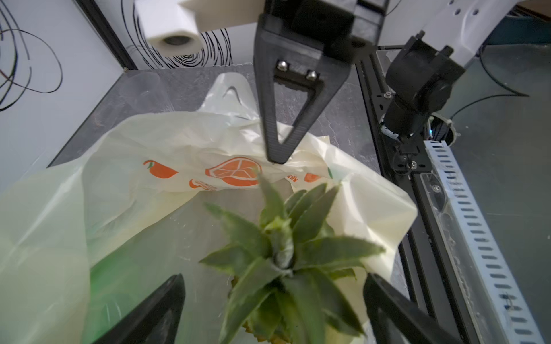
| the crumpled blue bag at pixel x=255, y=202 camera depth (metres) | No crumpled blue bag visible. |
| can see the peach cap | No. |
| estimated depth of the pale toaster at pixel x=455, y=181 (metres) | No pale toaster in this image. |
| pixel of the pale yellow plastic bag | x=149, y=149 |
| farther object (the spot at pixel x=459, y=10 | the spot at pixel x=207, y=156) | spot at pixel x=459, y=10 |
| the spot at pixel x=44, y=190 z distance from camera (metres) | 0.126 |
